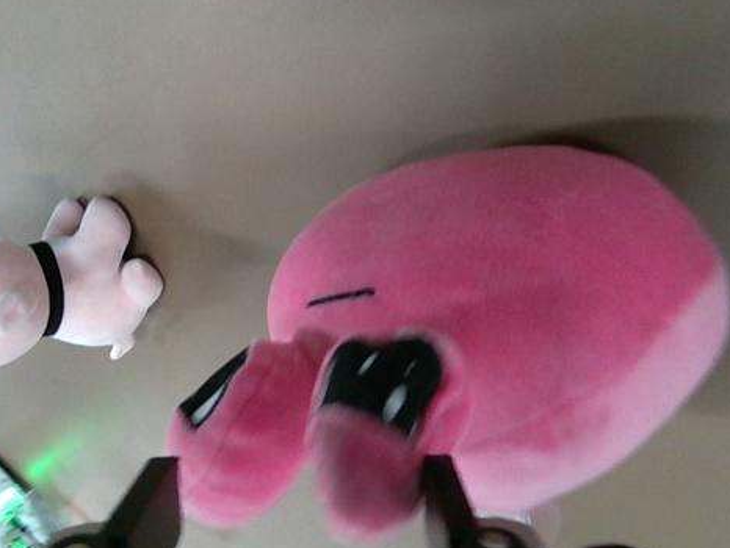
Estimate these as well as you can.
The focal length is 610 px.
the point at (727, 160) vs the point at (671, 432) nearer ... the point at (727, 160)
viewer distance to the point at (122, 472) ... 771 mm
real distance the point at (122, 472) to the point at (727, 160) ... 758 mm
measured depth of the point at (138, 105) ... 406 mm
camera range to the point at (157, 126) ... 406 mm
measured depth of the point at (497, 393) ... 170 mm
